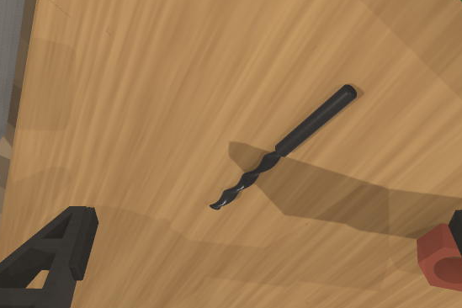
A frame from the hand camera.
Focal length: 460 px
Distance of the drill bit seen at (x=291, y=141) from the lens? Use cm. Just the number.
14.0
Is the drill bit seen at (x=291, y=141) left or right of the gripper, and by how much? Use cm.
0.8 right
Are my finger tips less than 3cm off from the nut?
No.
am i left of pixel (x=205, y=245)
No.
